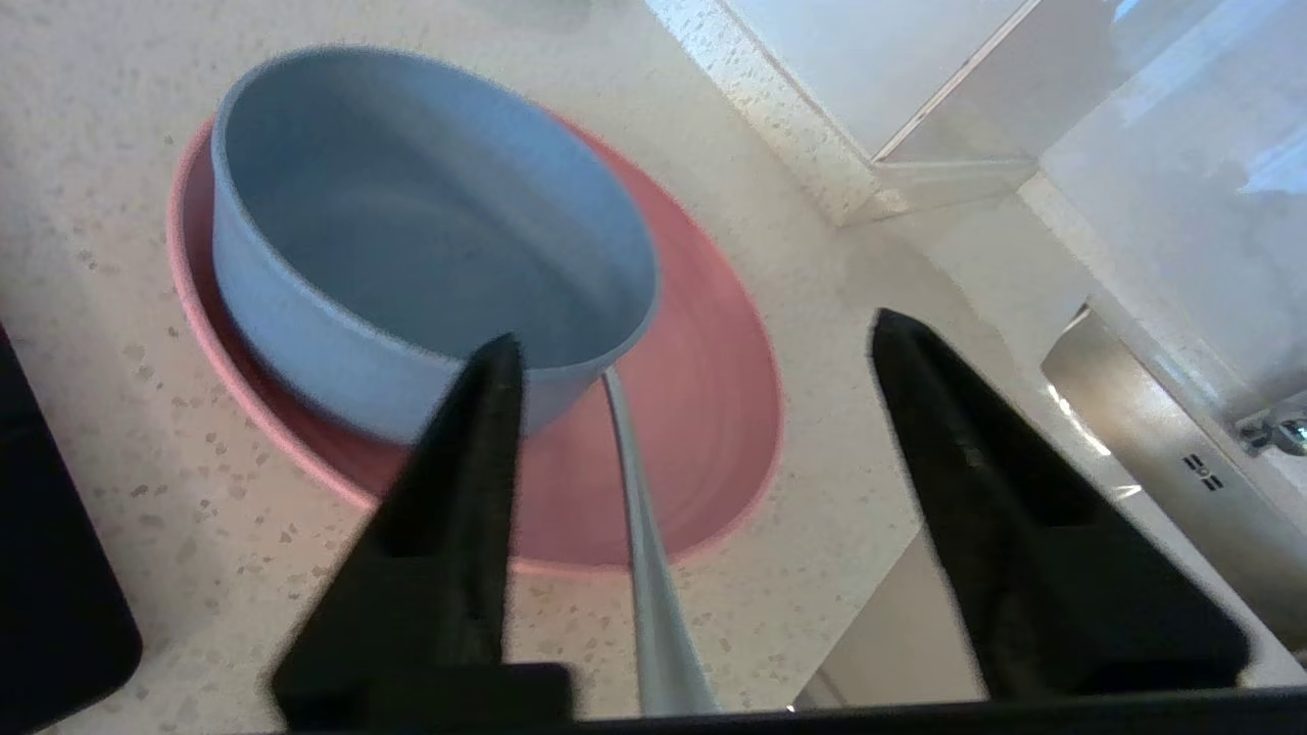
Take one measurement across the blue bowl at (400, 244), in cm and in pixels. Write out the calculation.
True size ≈ 12.3 cm
Edge pixels: (213, 248), (649, 240)
Size in pixels = √((649 − 213)² + (248 − 240)²) = 436 px
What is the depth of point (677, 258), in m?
0.281
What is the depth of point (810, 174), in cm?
46.1
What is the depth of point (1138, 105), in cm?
84.3
